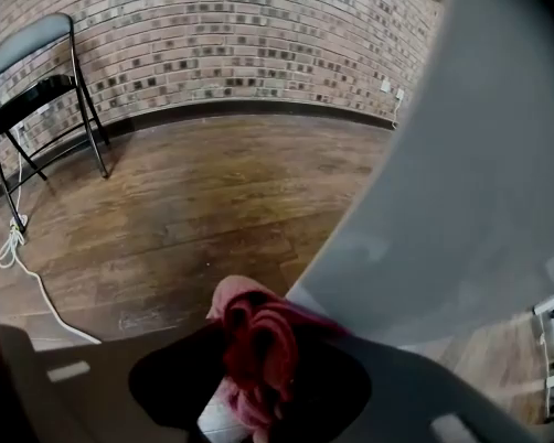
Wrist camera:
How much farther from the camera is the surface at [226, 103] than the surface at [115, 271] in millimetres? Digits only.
621
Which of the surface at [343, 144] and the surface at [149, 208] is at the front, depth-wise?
surface at [149, 208]
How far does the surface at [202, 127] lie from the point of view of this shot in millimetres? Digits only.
753
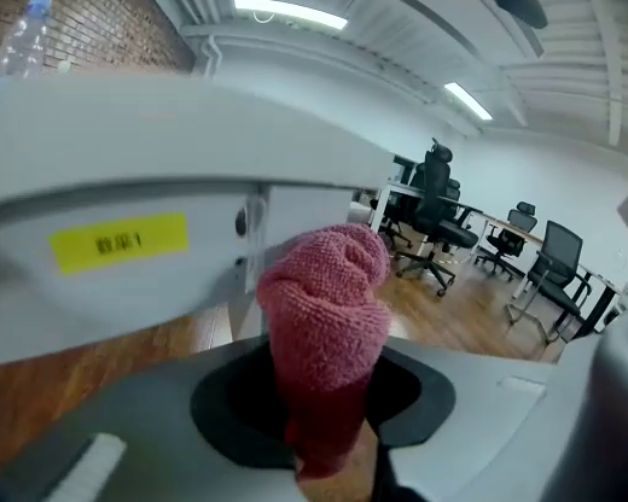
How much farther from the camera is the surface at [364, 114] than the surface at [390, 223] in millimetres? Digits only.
373
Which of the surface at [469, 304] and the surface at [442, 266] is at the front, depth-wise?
surface at [469, 304]
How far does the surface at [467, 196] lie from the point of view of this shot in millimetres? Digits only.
3048
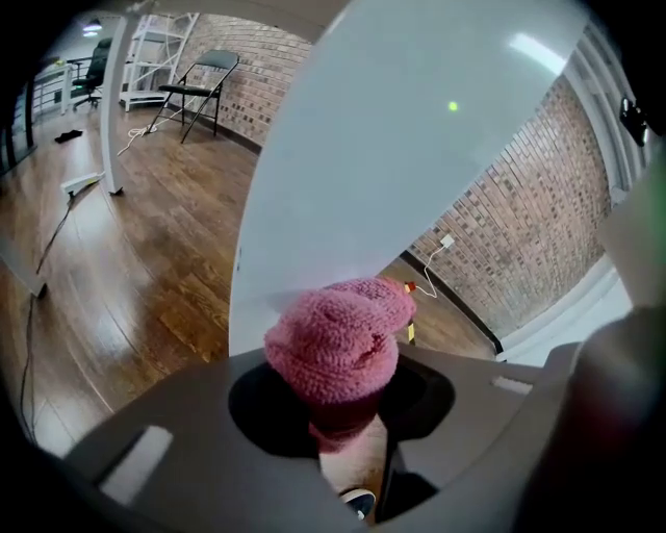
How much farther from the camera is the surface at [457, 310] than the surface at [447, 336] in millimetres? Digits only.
387
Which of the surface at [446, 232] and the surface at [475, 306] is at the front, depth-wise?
surface at [446, 232]
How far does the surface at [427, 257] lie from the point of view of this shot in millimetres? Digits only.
1239
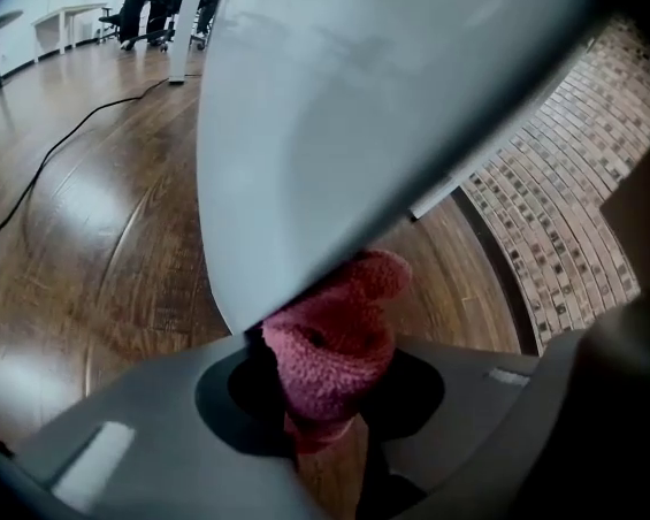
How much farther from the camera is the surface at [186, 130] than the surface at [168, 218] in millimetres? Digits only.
66
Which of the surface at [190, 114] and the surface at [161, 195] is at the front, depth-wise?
surface at [161, 195]
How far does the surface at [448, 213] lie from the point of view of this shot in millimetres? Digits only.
718
